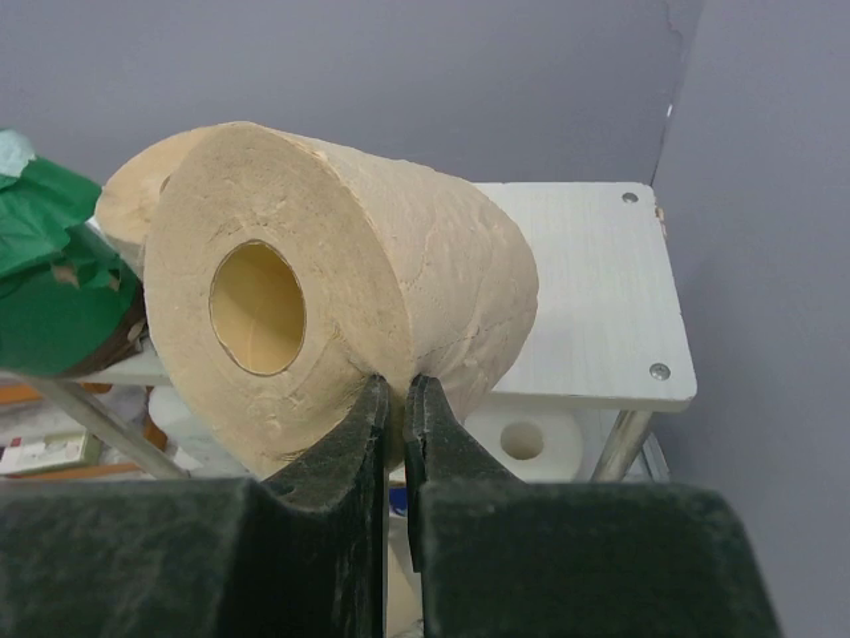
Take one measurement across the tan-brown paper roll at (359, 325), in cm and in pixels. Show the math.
True span: about 12.9 cm
Opposite edges: (145, 272), (511, 363)
Span in pixels = sqrt((511 - 145)^2 + (363 - 272)^2) = 377 px
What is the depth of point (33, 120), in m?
0.483
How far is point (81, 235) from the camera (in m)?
0.291
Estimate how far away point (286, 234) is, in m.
0.140
